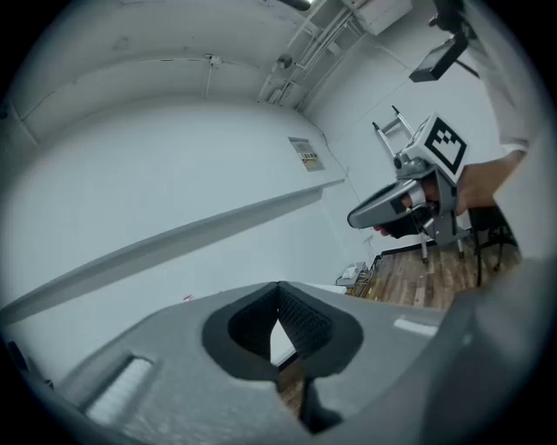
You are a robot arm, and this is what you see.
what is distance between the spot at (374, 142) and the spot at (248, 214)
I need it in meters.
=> My estimate is 1.890 m.
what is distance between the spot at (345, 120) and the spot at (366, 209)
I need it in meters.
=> My estimate is 2.216 m.
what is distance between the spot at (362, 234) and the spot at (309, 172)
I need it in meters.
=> My estimate is 1.192 m.
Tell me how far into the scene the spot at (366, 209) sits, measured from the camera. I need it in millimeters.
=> Looks like 160 mm.
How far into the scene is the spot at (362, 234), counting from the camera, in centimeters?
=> Approximately 171.7 cm.
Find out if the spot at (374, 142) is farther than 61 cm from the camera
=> yes
